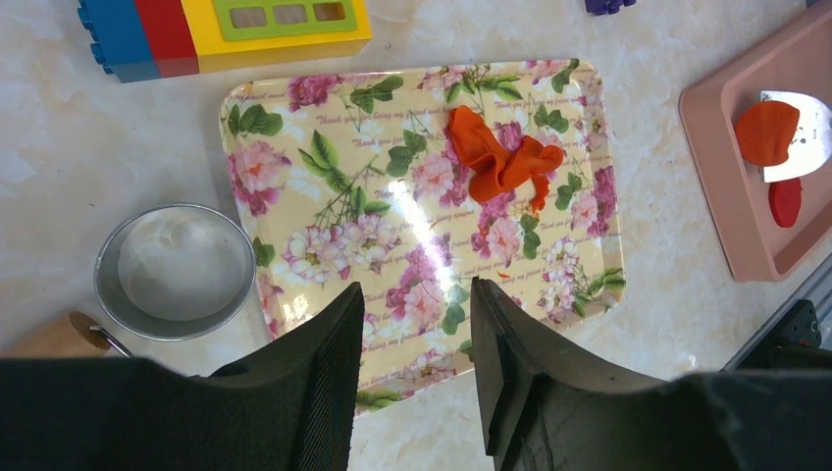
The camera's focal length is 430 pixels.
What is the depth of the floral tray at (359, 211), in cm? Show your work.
Real size ≈ 21.4 cm
Opposite edges: (406, 70), (445, 379)
Size in the image = √((445 - 406)² + (379 - 70)²) = 311 px
Depth = focal length × real size / size in the image = 430 × 21.4 / 311 = 29.6 cm
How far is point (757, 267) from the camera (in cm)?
44.6
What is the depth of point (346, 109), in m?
0.273
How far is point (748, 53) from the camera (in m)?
0.451
